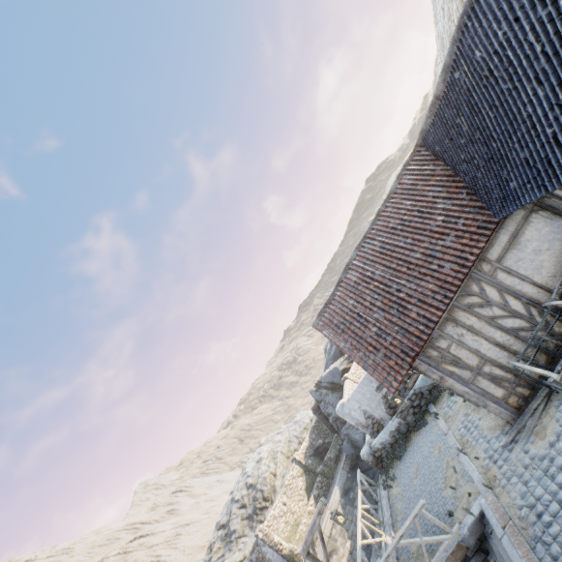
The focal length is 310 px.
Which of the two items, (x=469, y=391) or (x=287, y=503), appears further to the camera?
(x=287, y=503)

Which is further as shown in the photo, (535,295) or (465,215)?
(465,215)

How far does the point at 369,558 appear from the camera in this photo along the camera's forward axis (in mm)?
17444

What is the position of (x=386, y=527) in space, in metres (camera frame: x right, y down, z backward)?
(3.88, 9.02, -10.95)

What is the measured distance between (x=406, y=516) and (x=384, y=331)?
21.9ft

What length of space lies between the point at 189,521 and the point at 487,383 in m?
70.8

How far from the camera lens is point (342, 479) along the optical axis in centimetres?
2087

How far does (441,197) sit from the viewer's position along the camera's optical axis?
959 cm

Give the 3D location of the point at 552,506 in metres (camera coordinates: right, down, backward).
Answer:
(5.16, 4.27, -5.59)

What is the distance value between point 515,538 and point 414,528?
444 cm

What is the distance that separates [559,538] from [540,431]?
89.4 inches

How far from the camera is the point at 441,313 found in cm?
807

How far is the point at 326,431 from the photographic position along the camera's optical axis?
1093 inches

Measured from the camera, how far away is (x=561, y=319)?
7206 millimetres

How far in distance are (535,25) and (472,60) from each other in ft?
6.22

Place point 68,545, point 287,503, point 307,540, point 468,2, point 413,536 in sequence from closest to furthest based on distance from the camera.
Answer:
1. point 468,2
2. point 307,540
3. point 413,536
4. point 287,503
5. point 68,545

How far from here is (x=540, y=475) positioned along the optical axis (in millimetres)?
6219

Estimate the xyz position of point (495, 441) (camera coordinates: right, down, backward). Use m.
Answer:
(5.84, 4.35, -8.10)

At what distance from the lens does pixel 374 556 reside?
17.5 metres

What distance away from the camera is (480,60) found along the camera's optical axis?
6.27 metres

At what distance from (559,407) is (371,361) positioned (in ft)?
14.3

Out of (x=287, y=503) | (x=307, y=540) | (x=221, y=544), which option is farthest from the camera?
(x=221, y=544)
